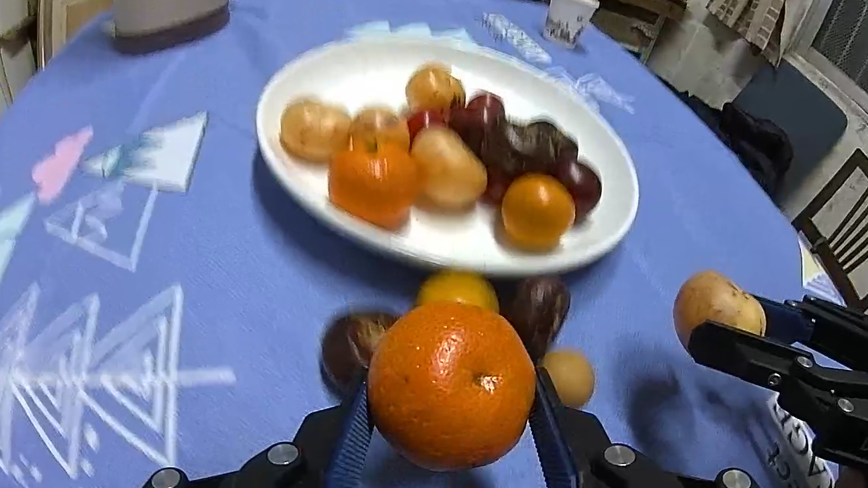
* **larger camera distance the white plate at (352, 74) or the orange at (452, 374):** The white plate
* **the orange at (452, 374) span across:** 1.7 inches
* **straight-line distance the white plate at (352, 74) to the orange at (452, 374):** 11.0 inches
